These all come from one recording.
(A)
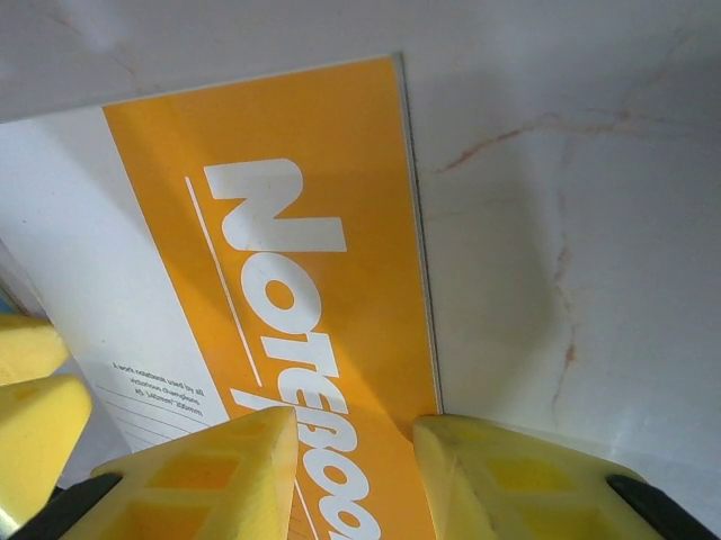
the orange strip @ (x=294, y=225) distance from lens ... 7.8 centimeters.
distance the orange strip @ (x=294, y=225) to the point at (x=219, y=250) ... 2.2 centimeters.
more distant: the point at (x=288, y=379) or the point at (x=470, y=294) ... The point at (x=288, y=379).
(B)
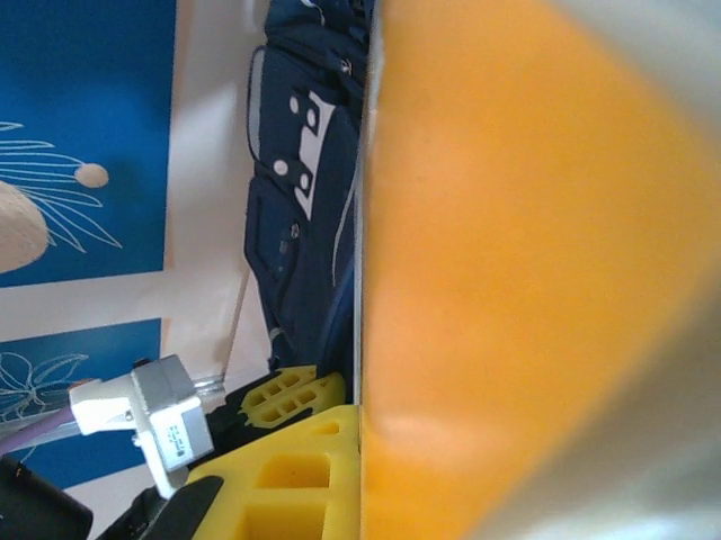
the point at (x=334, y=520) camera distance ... 5.4 centimeters.
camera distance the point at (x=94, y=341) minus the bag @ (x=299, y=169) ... 35.3 centimeters.
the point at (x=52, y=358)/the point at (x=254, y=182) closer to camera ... The point at (x=254, y=182).
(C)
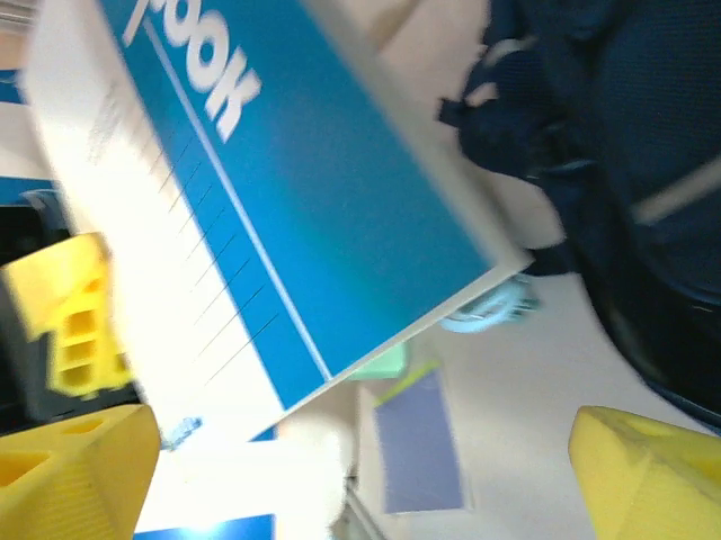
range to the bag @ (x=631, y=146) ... 20.2 centimeters.
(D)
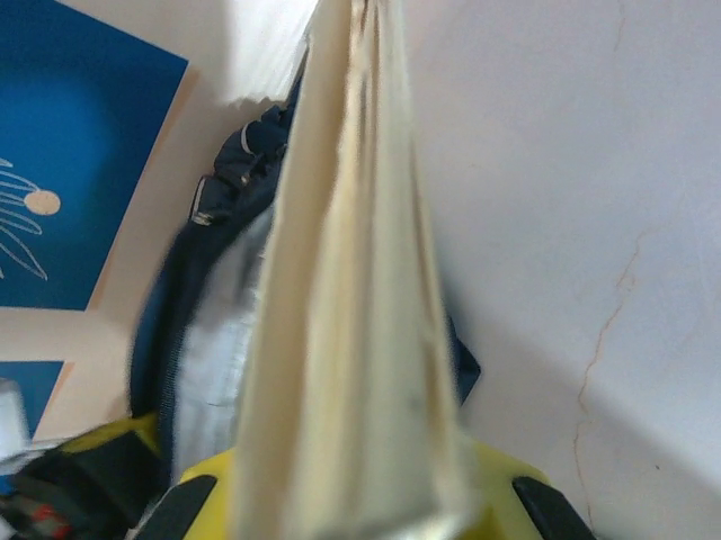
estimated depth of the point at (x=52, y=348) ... 68.8 centimeters.
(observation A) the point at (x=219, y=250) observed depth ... 9.0 centimeters.
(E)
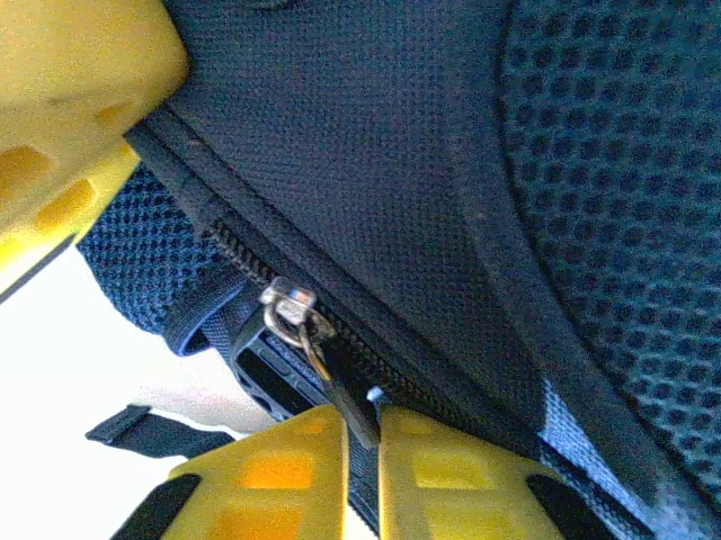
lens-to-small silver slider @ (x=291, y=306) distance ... 8.1 centimeters.
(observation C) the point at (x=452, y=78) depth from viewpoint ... 47.5 centimeters.
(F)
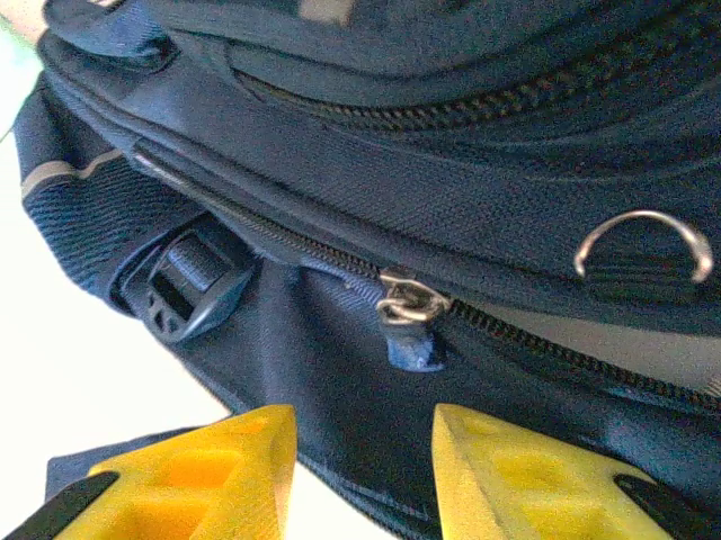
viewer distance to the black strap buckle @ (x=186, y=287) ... 14.0 centimeters.
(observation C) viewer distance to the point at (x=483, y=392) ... 40.3 centimeters.
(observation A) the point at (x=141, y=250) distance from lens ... 10.4 centimeters.
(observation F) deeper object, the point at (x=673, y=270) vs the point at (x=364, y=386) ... The point at (x=364, y=386).
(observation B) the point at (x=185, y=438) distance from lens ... 21.2 centimeters.
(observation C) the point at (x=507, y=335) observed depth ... 37.4 centimeters.
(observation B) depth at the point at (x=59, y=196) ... 54.1 centimeters.
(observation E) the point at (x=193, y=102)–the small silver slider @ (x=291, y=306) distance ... 4.1 centimeters.
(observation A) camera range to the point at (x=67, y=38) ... 8.1 centimeters.
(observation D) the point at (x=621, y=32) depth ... 27.5 centimeters.
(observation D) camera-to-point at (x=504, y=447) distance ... 29.6 centimeters.
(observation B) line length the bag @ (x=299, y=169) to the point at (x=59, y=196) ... 34.1 centimeters.
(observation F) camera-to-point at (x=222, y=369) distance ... 13.9 centimeters.
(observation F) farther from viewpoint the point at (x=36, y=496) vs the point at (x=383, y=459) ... The point at (x=36, y=496).
